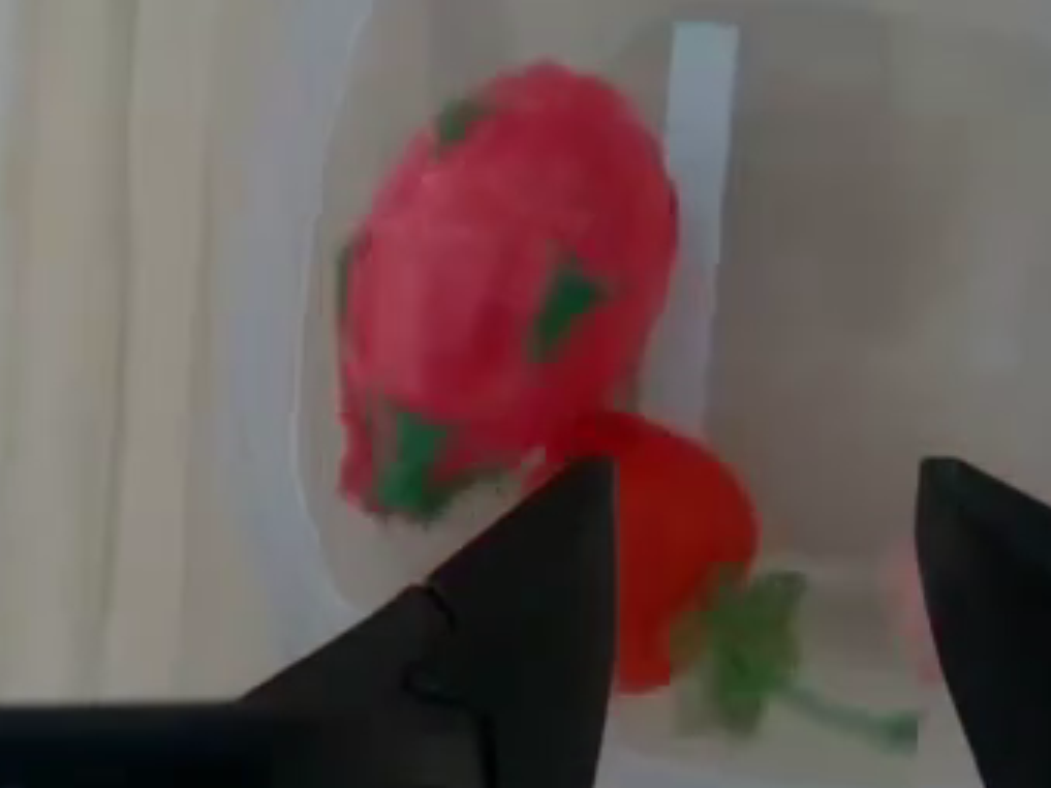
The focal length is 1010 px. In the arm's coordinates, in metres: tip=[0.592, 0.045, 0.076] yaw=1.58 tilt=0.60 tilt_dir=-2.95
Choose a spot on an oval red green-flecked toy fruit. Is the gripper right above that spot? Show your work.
Oval red green-flecked toy fruit: at (506, 252)
Going straight down, the gripper lands at: (788, 535)
Offset right in the picture ≈ -0.038 m
Offset up in the picture ≈ 0.039 m
Picture right, in the arm's axes = (cos(yaw), sin(yaw)) = (cos(1.58), sin(1.58)) = (-0.009, 1.000)
Picture up, in the arm's axes = (-sin(yaw), cos(yaw)) = (-1.000, -0.009)
Move = offset right * picture right + offset up * picture up = -0.038 * (-0.009, 1.000) + 0.039 * (-1.000, -0.009) = (-0.039, -0.038) m
Goal = tip + move = (0.592, 0.045) + (-0.039, -0.038) = (0.553, 0.007) m
Distance to move = sqrt((-0.039)^2 + (-0.038)^2) = 0.054 m
Lined up (within 0.02 m)? 0.054 >= 0.02, so no
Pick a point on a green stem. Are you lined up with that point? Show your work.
Green stem: at (888, 730)
Going straight down, the gripper lands at: (788, 535)
Offset right in the picture ≈ 0.017 m
Offset up in the picture ≈ -0.033 m
Picture right, in the arm's axes = (cos(yaw), sin(yaw)) = (cos(1.58), sin(1.58)) = (-0.009, 1.000)
Picture up, in the arm's axes = (-sin(yaw), cos(yaw)) = (-1.000, -0.009)
Move = offset right * picture right + offset up * picture up = 0.017 * (-0.009, 1.000) + (-0.033) * (-1.000, -0.009) = (0.033, 0.017) m
Goal = tip + move = (0.592, 0.045) + (0.033, 0.017) = (0.625, 0.062) m
Distance to move = sqrt(0.033^2 + 0.017^2) = 0.037 m
Lined up (within 0.02 m)? 0.037 >= 0.02, so no
